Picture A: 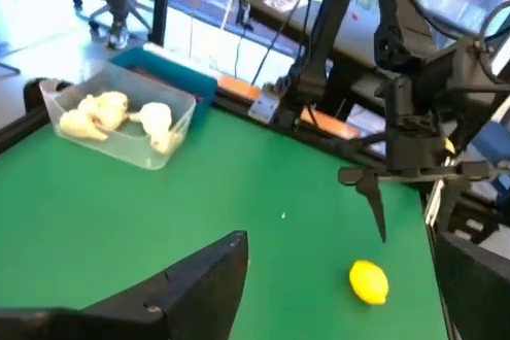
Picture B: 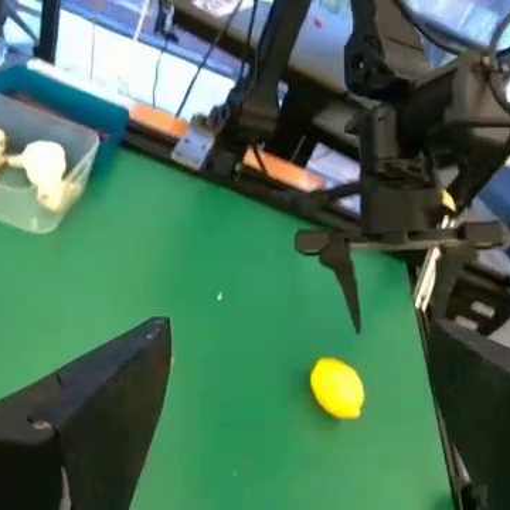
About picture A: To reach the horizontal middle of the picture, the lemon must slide left.
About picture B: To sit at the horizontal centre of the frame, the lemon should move left.
